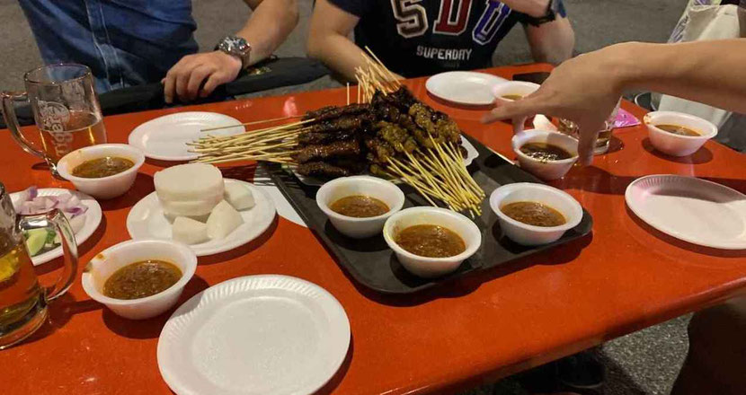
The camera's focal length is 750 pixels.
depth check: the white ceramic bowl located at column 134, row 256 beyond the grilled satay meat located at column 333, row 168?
nope

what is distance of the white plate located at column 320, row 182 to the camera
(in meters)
0.948m

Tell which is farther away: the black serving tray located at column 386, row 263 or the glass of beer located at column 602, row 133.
the glass of beer

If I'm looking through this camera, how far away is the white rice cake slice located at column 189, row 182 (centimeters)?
85.9cm

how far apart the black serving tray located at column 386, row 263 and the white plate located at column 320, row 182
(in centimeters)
17.6cm

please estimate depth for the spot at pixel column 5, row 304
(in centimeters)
71.0cm

